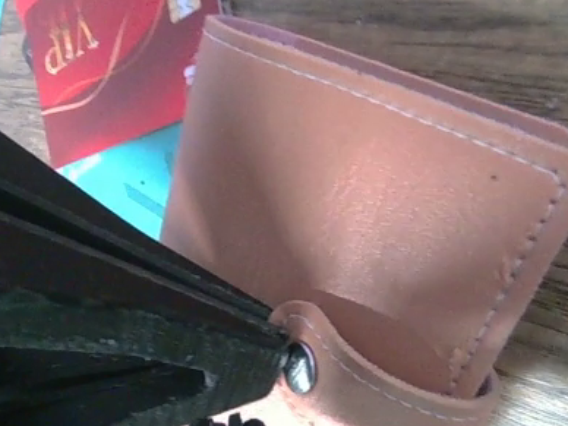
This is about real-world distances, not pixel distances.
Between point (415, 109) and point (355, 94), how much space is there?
0.034 ft

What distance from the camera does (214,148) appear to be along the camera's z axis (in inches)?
4.54

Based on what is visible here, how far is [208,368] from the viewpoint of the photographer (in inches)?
3.83

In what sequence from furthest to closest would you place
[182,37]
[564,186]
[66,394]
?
1. [182,37]
2. [66,394]
3. [564,186]

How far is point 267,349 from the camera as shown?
10.1 cm

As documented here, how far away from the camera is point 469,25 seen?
102 mm

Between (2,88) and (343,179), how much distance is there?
0.17 metres

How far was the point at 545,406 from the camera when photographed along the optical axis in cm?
10.2

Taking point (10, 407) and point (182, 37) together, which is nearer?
point (10, 407)

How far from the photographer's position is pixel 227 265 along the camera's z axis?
0.12m

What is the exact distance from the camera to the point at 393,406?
9.4 centimetres

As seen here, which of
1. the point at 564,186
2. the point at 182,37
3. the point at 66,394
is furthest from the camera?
the point at 182,37

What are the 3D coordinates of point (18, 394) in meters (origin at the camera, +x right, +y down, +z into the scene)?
(-0.051, 0.035, 0.102)

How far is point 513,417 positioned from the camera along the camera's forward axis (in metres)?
0.11

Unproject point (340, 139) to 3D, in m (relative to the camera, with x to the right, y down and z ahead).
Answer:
(0.009, -0.012, 0.097)

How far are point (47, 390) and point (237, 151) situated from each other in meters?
0.06

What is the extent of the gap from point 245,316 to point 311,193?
0.03 m

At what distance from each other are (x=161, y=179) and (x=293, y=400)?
75 millimetres

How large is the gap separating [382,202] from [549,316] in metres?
0.04

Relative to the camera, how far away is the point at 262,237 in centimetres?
11.1

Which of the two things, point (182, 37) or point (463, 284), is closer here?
point (463, 284)

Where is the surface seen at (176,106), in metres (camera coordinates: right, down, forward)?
(-0.028, -0.027, 0.147)
